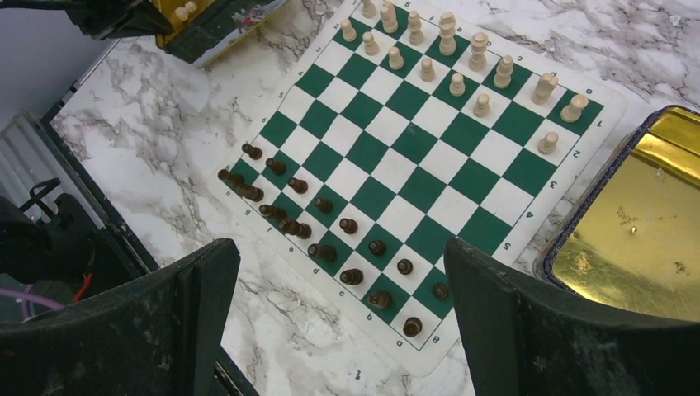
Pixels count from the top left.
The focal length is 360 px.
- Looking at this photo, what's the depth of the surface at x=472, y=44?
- 34.9 centimeters
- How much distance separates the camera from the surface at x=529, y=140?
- 35.5 centimeters
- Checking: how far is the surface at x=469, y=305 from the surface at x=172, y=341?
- 9.0 centimeters
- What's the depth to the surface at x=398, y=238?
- 36.9 centimeters
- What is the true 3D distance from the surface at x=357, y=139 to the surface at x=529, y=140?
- 17.7 centimeters
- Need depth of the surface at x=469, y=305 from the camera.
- 11.8 centimeters
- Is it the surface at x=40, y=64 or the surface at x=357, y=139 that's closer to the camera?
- the surface at x=357, y=139
